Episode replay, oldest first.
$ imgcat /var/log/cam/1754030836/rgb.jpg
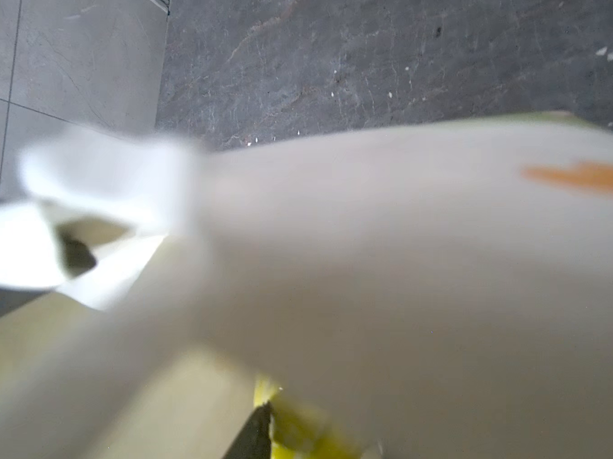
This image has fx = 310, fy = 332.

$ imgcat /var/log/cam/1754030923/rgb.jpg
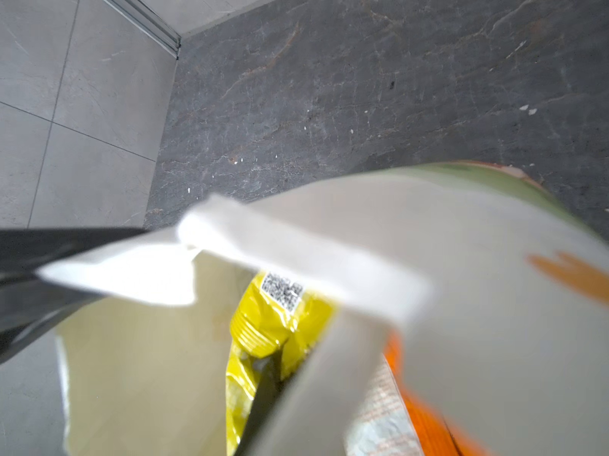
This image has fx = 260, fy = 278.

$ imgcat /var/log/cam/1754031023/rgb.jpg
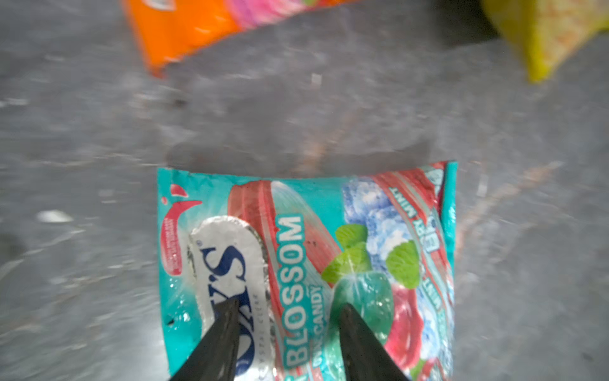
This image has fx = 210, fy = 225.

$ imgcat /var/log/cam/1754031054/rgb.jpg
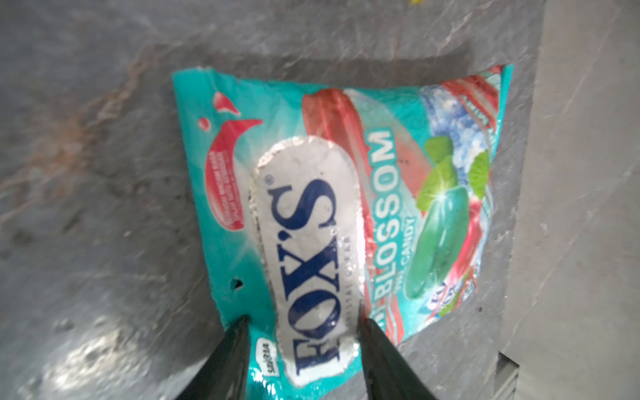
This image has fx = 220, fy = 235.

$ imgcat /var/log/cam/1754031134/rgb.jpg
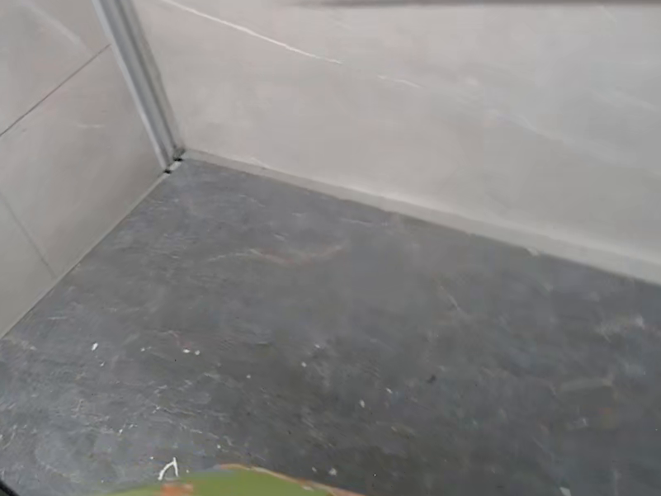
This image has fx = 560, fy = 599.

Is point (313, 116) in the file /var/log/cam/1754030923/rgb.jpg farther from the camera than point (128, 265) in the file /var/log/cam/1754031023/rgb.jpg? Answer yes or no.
yes
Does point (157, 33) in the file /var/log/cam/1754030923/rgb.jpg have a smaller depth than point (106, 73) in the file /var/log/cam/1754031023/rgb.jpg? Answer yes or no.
no
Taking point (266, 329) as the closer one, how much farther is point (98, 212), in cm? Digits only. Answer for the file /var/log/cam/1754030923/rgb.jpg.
45.3
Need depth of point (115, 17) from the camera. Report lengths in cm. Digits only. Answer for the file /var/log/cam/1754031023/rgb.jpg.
9.1
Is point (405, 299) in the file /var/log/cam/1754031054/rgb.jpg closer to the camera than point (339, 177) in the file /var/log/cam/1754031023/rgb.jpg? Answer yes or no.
yes
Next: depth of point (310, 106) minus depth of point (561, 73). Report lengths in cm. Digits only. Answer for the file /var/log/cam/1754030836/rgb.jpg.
14.7
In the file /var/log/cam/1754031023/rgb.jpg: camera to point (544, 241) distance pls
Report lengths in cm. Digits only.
15.8
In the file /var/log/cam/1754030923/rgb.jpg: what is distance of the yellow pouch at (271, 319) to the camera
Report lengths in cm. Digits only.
9.6
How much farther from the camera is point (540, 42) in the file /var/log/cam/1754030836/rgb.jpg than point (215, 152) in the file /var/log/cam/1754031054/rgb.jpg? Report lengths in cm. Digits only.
17.6
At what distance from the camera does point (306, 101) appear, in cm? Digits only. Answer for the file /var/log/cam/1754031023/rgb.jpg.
11.1
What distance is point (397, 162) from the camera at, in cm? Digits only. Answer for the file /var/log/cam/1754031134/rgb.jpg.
69.8
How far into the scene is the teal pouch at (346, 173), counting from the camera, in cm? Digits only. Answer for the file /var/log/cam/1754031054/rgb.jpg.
6.9
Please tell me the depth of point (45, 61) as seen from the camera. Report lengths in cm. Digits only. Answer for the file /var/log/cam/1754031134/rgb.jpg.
72.7
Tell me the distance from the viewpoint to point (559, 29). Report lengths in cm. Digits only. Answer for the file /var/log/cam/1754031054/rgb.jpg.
18.7
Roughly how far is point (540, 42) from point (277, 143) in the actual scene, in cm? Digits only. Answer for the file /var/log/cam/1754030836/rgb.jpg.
28.1
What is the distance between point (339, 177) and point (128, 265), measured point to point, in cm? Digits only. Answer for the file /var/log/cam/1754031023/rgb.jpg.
11.3
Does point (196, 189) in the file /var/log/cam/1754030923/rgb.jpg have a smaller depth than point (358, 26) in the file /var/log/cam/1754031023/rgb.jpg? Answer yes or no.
no
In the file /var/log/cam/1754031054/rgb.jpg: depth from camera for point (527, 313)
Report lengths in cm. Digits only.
27.7
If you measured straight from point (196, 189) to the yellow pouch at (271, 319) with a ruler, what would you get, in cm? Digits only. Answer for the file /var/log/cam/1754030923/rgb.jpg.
44.6
